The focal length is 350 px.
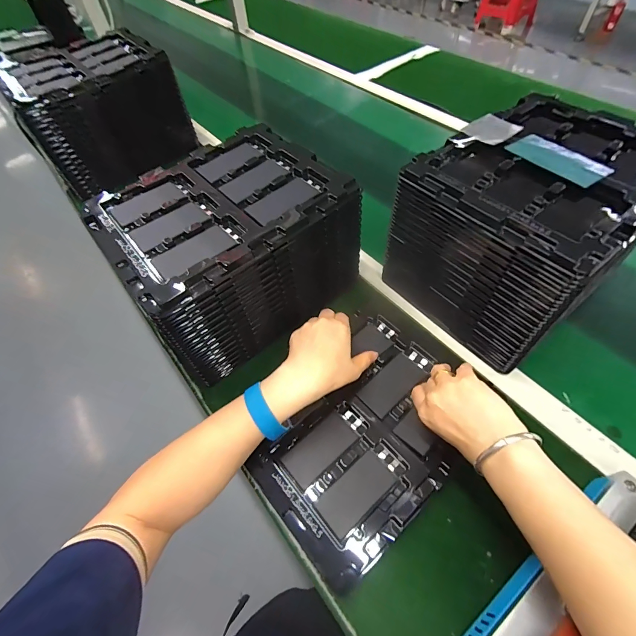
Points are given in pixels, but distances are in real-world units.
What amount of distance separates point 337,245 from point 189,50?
1.310 meters

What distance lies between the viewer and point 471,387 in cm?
32.2

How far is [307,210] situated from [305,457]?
10.88 inches

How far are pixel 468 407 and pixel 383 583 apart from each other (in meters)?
0.191

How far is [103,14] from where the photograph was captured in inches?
40.26

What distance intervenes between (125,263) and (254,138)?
0.260 metres

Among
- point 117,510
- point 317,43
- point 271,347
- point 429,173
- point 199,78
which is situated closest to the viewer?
point 117,510

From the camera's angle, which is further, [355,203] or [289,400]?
[355,203]

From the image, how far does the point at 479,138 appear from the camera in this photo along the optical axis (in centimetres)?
42.5

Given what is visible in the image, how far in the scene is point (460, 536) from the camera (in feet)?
1.149

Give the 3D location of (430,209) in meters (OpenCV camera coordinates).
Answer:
(0.126, -0.122, 0.390)

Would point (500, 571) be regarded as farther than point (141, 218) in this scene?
No

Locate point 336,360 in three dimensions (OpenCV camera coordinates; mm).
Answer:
(19, 46, 372)

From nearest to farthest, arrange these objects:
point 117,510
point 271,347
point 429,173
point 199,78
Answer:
point 117,510 < point 429,173 < point 271,347 < point 199,78

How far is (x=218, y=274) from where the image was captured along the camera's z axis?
352 millimetres

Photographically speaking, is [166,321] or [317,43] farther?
[317,43]

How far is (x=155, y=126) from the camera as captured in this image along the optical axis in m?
0.699

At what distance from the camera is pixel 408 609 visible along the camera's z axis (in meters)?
0.326

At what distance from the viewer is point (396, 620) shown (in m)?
0.322

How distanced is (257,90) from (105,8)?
1.773ft

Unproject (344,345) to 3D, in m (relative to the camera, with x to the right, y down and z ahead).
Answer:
(0.030, 0.031, 0.394)

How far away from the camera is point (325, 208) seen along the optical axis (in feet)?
1.308

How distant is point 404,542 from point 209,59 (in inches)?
64.39
